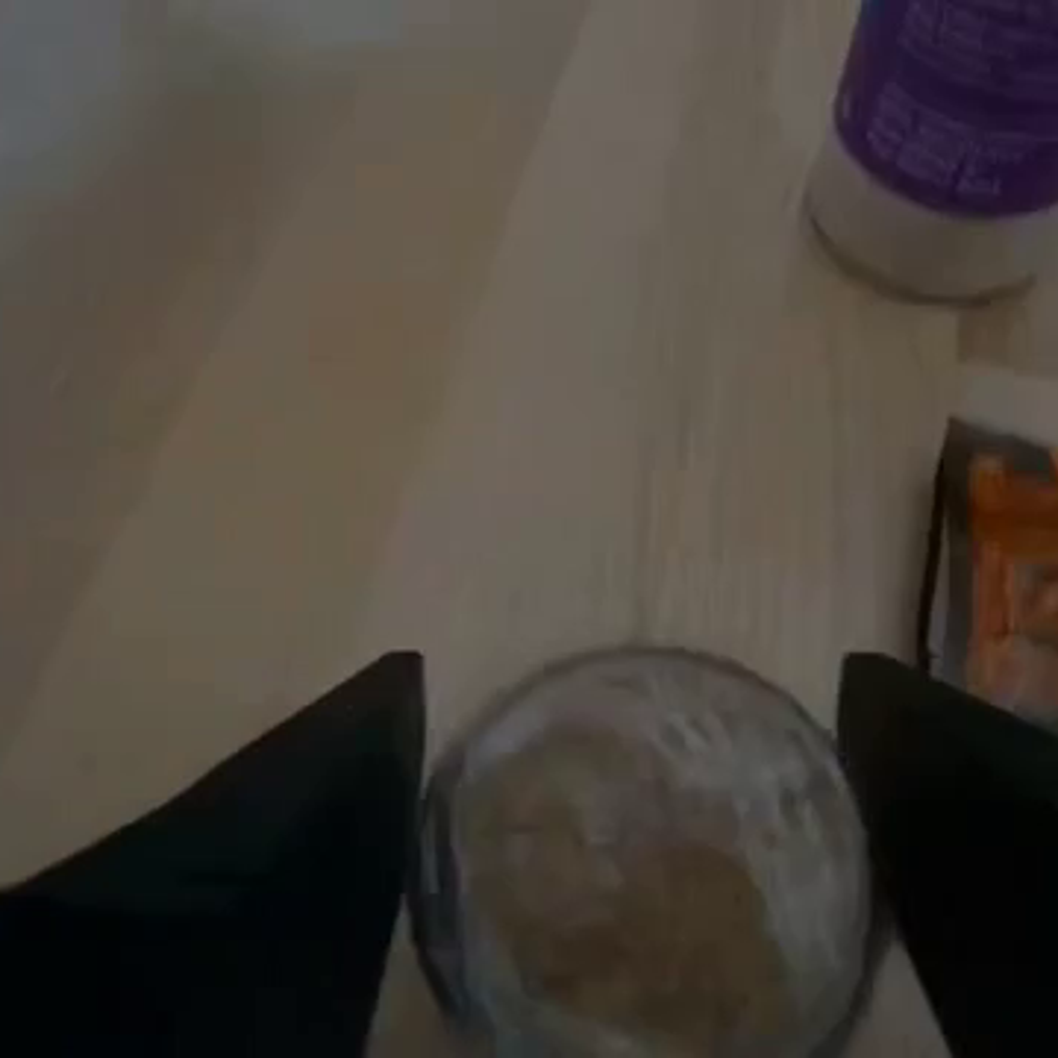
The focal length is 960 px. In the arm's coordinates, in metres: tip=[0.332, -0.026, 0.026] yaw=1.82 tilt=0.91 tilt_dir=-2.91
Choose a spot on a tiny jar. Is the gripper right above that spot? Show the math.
Tiny jar: pixel (639, 856)
Where the gripper would land: (638, 704)
Error right in the image ≈ -0.002 m
Error up in the image ≈ -0.020 m
Image right, in the arm's axes = (cos(yaw), sin(yaw)) = (cos(1.82), sin(1.82)) = (-0.247, 0.969)
Image up, in the arm's axes = (-sin(yaw), cos(yaw)) = (-0.969, -0.247)
Move = error right × image right + error up × image up = -0.002 × (-0.247, 0.969) + (-0.020) × (-0.969, -0.247) = (0.020, 0.003) m
Goal = tip + move = (0.332, -0.026) + (0.020, 0.003) = (0.352, -0.023) m
Distance to move = √(0.020² + 0.003²) = 0.02022 m
Lined up (within 0.02 m)? 0.02022 ≥ 0.02, so no
